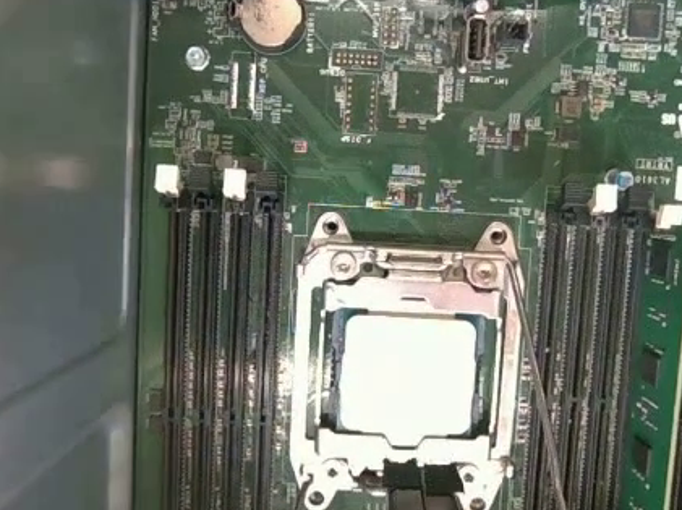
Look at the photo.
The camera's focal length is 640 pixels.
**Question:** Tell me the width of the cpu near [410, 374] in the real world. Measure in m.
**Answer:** About 0.045m across.

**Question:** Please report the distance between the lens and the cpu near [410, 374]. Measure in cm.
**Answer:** Roughly 21.3cm.

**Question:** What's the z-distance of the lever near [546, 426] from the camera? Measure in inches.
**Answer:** Somewhere near 8.5in.

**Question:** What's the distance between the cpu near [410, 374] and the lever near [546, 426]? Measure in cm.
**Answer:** That's roughly 4.9cm.

